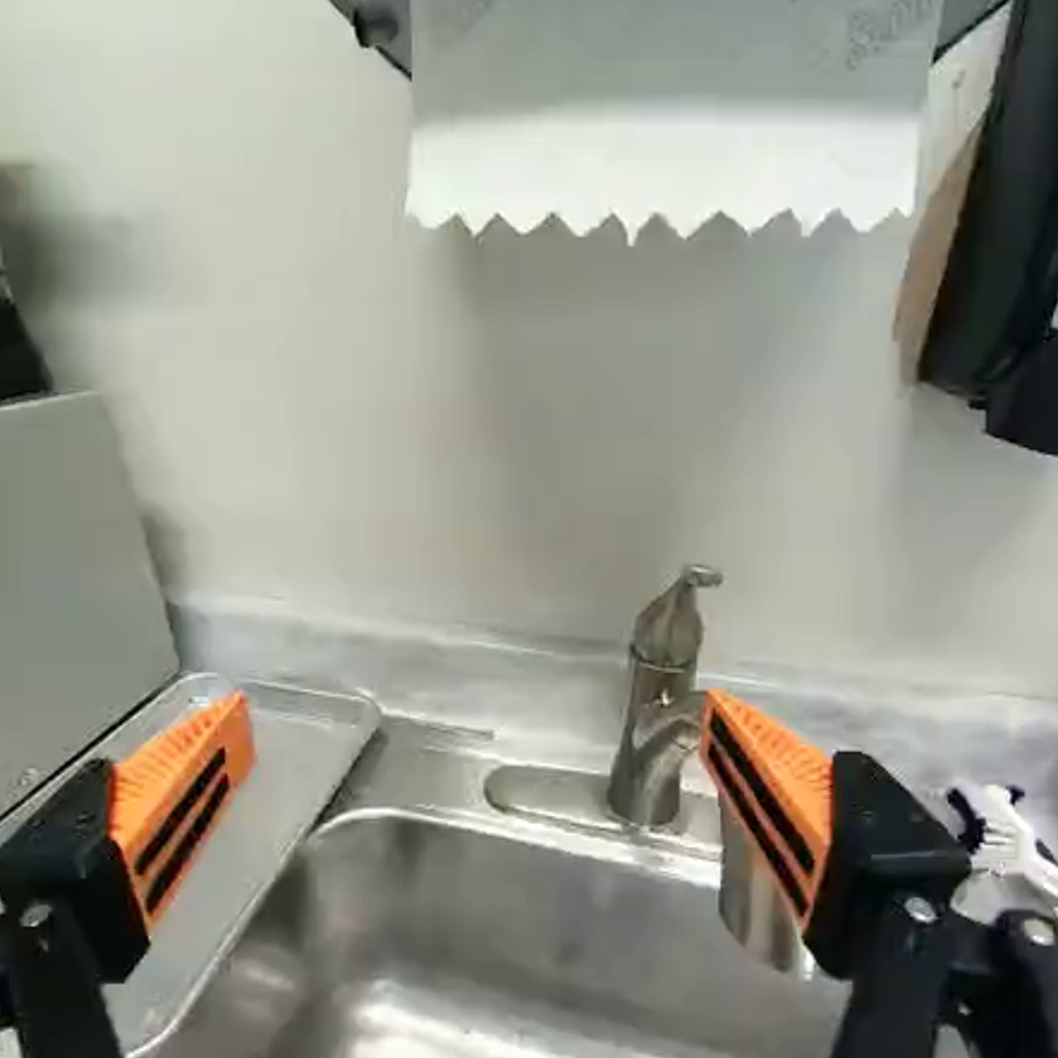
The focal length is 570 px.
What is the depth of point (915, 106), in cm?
20.5
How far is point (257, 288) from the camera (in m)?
0.48
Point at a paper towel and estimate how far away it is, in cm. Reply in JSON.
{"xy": [580, 99], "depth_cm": 22.5}
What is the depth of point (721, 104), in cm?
21.6
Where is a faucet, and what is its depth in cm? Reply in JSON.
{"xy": [659, 733], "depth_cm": 37.5}
